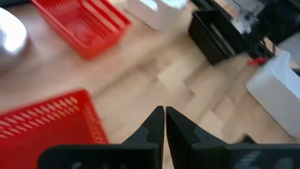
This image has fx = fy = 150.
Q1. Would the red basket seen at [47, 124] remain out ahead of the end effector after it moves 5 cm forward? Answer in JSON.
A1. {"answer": true}

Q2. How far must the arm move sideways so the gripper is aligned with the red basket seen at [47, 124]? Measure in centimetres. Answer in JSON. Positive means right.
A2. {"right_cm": -16.3}

